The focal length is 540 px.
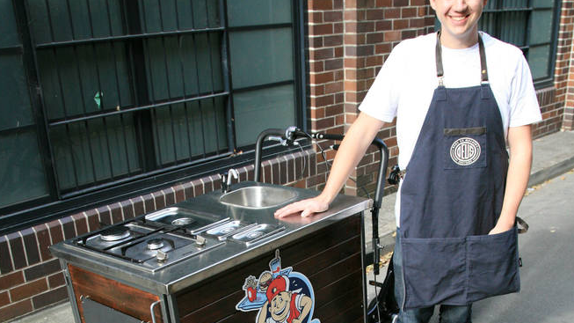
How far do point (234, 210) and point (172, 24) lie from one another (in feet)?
6.77

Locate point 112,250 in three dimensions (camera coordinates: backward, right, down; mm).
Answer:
(-2240, -715, 363)

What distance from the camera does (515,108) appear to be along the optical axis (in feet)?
7.31

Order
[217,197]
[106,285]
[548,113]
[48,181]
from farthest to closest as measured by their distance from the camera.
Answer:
[548,113]
[48,181]
[217,197]
[106,285]

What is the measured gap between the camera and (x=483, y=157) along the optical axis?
7.22 feet

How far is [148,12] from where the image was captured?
13.3ft

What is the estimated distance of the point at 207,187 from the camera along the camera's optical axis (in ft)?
14.6

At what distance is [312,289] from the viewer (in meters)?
2.54

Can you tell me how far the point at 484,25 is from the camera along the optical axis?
7.07 metres

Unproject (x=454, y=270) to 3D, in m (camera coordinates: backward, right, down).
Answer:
(-2.30, 0.72, 0.47)

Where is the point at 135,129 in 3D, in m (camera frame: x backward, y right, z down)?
(-4.16, -1.15, -0.24)

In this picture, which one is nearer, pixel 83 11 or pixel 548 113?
pixel 83 11

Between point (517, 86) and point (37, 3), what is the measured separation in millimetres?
2959

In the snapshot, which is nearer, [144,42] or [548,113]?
[144,42]

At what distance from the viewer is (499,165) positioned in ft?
7.36

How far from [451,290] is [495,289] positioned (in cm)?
19

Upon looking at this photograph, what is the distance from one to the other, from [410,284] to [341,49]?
10.9 feet

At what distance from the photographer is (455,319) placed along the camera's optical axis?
8.11 ft

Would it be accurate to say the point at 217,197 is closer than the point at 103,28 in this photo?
Yes

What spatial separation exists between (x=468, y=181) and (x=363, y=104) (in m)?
0.57

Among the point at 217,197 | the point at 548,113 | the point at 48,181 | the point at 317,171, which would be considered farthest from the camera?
the point at 548,113

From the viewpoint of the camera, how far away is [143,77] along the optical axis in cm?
409

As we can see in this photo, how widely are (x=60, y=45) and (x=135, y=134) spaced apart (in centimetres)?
85
